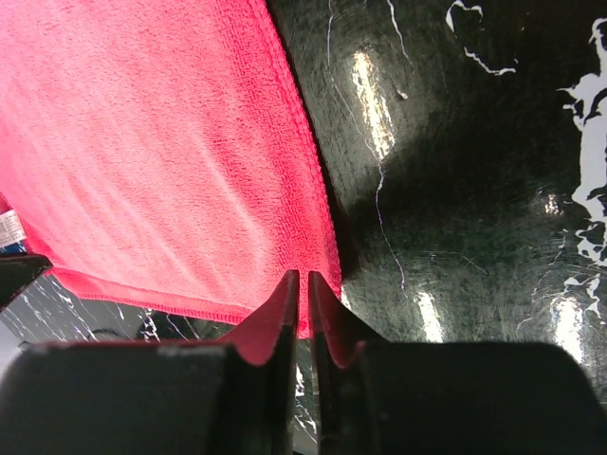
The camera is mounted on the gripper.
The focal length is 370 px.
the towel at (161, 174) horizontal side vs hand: left
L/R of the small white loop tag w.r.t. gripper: left
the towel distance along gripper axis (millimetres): 51
